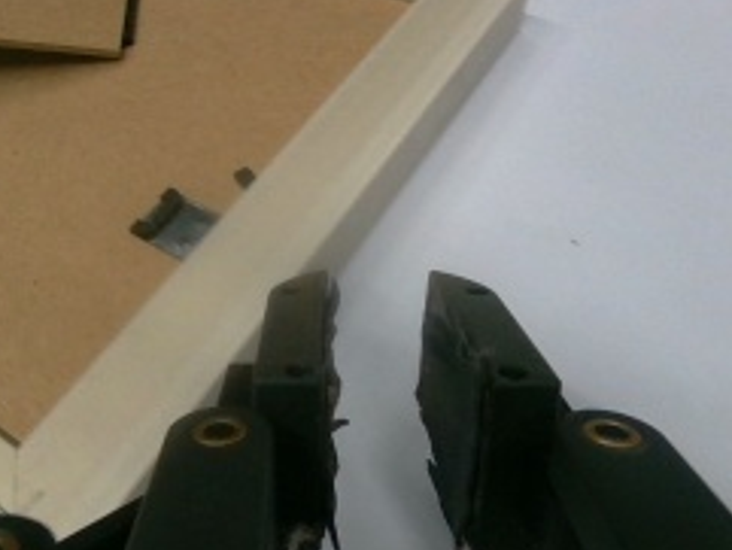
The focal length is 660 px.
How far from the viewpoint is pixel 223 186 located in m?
0.154

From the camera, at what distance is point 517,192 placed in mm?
173

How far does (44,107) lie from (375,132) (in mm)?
89

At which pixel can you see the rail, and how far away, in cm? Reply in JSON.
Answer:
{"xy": [277, 241], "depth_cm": 14.0}

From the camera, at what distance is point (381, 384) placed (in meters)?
0.142

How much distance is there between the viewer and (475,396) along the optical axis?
0.077m

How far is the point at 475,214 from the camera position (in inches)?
6.64

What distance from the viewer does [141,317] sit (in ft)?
0.424

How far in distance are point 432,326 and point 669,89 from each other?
13.7cm

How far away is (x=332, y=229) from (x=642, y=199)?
8.2cm

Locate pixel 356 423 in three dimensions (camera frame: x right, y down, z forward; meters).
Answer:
(-0.002, 0.031, 0.137)

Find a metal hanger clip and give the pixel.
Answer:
[174, 217]

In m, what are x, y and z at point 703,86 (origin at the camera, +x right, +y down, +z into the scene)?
(0.094, -0.053, 0.195)

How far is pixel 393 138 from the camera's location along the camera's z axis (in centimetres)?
15.6

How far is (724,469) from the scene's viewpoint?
0.133 m

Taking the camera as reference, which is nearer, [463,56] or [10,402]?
[10,402]

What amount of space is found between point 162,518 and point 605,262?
0.130 meters

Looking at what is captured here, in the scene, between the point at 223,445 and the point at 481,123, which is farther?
the point at 481,123
